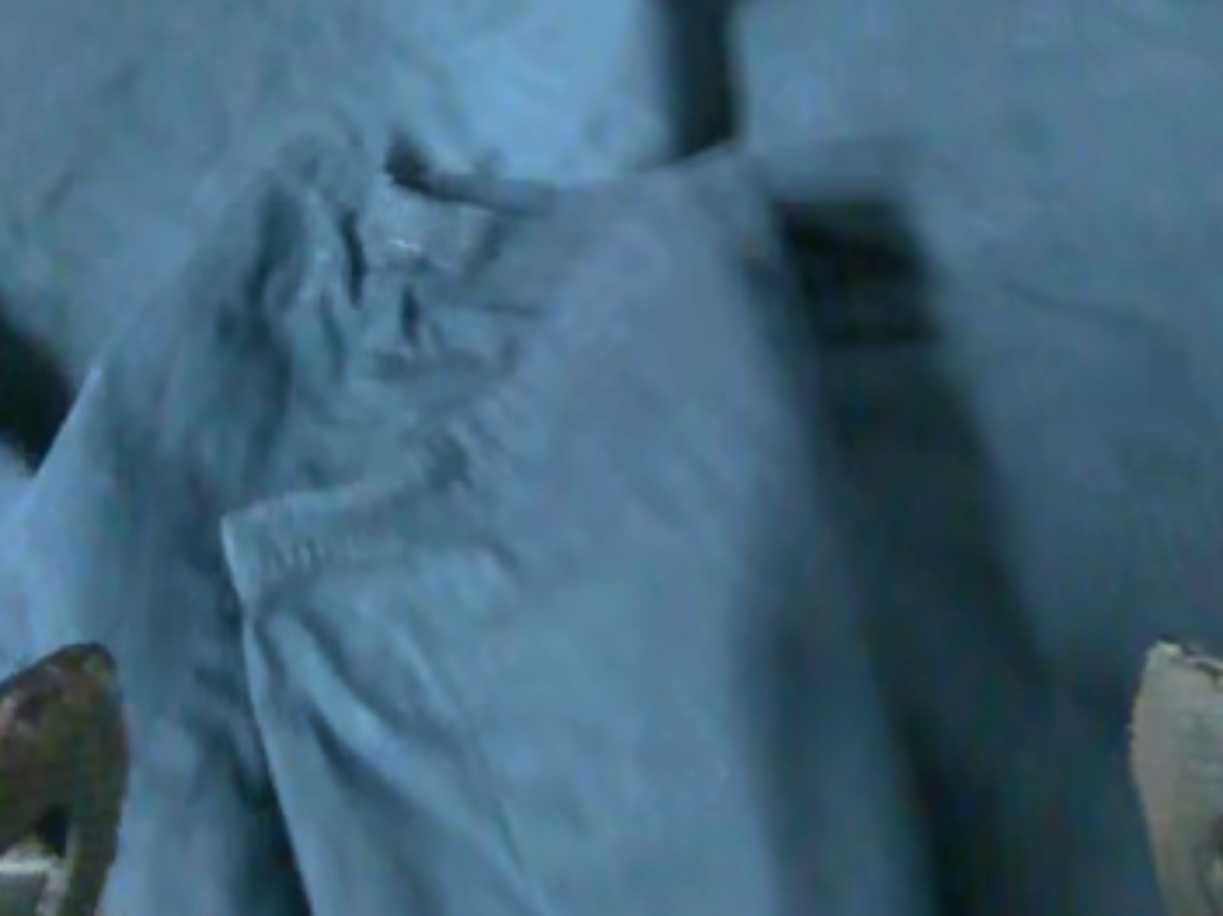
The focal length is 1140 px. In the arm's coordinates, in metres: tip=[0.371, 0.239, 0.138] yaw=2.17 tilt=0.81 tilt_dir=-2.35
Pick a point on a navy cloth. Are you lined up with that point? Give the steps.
Navy cloth: pixel (625, 238)
Spot straight below the gripper: (723, 743)
Offset right in the image ≈ -0.017 m
Offset up in the image ≈ 0.087 m
Image right, in the arm's axes = (cos(yaw), sin(yaw)) = (cos(2.17), sin(2.17)) = (-0.564, 0.826)
Image up, in the arm's axes = (-sin(yaw), cos(yaw)) = (-0.826, -0.564)
Move = offset right * image right + offset up * image up = -0.017 * (-0.564, 0.826) + 0.087 * (-0.826, -0.564) = (-0.062, -0.063) m
Target = tip + move = (0.371, 0.239) + (-0.062, -0.063) = (0.309, 0.176) m
Distance to move = sqrt((-0.062)^2 + (-0.063)^2) = 0.088 m
Lined up (within 0.02 m)? 0.088 >= 0.02, so no
